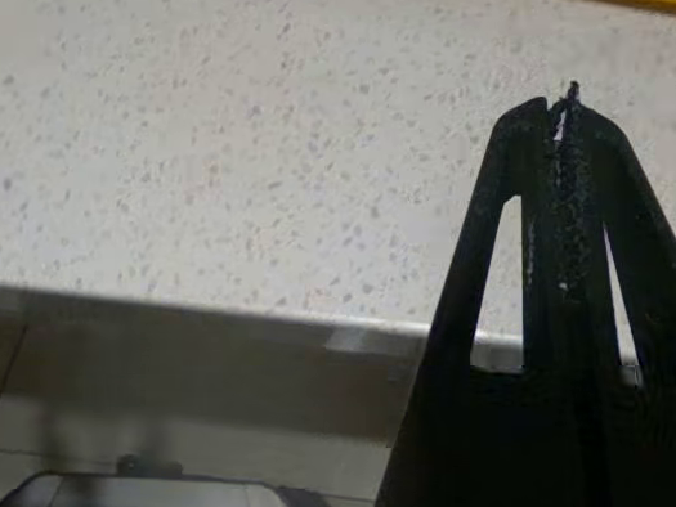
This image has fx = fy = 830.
1. Distance between the spot at column 26, row 394 and the spot at column 61, row 248 please
Give it in millimetres.
Roughly 883 millimeters.
2. What's the depth to the spot at column 177, row 215 (millimetres)?
315 millimeters or so.
3. How far is the spot at column 592, row 75 to the spot at column 177, row 215 (millimetres)?
166 millimeters or so.
4. In this picture, how far from the camera is the spot at column 491, row 72 (millimetres)?
Close to 317 millimeters.
5. Between the spot at column 571, row 39 and the spot at column 379, row 237, how far is it (millimetres)?
Approximately 112 millimeters.
6. Find the distance between the spot at column 26, row 394 and the camera. Give it in millimetres.
Estimated at 1136 millimeters.
